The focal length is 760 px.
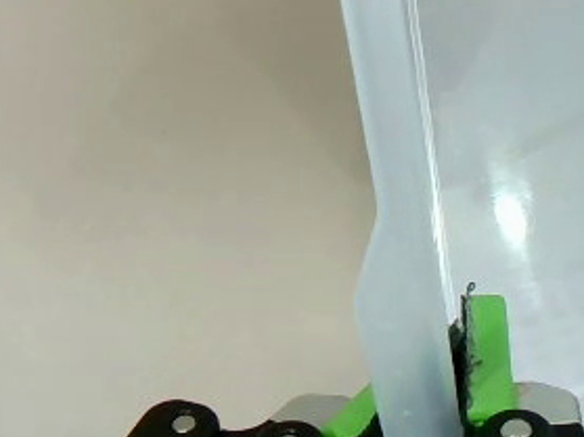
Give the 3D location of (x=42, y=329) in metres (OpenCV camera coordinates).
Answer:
(-0.119, 0.054, 0.348)

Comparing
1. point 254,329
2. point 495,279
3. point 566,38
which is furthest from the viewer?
point 254,329

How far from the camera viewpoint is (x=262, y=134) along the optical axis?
25.5cm

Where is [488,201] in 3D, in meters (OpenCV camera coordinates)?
(0.054, -0.004, 0.205)

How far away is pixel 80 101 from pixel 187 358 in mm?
128

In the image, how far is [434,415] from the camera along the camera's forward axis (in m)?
0.122

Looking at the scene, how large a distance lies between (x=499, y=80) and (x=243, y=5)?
87 millimetres

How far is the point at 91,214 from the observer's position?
0.969 feet

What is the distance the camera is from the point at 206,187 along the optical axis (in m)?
0.274

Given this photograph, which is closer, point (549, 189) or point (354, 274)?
point (549, 189)

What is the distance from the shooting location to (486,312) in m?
0.134

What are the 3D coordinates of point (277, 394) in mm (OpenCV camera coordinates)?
(-8, 79, 336)

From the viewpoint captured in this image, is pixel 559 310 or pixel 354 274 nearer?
pixel 559 310

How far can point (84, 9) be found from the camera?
0.241 meters

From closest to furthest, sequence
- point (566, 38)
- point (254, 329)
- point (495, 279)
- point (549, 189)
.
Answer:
point (566, 38) → point (549, 189) → point (495, 279) → point (254, 329)

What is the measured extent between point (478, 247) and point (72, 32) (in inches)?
5.95

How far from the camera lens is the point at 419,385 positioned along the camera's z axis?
121mm

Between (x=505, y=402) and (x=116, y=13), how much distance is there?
18.4 cm

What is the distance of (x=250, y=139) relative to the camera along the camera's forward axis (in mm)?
258

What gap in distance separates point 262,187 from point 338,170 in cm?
2.9

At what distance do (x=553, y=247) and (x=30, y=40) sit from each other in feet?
0.615

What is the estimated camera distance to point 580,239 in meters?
0.210
